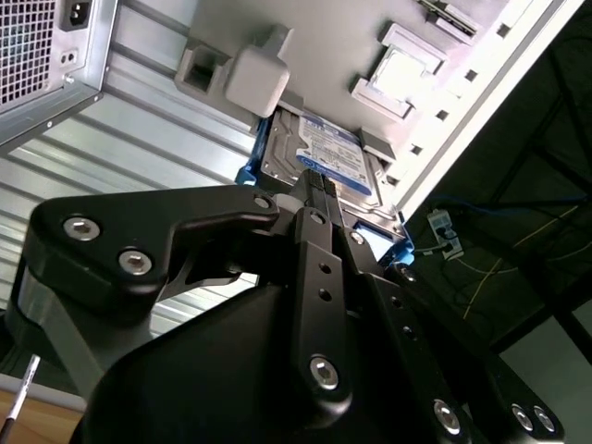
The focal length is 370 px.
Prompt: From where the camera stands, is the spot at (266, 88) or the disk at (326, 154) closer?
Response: the spot at (266, 88)

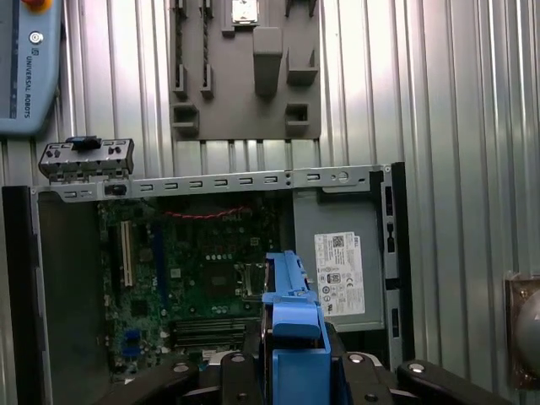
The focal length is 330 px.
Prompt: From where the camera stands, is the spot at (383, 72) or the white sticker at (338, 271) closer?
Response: the white sticker at (338, 271)

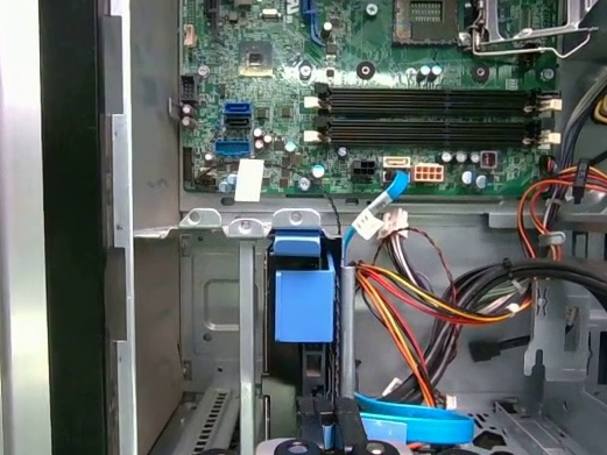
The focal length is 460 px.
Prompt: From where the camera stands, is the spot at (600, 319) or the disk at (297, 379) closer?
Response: the disk at (297, 379)

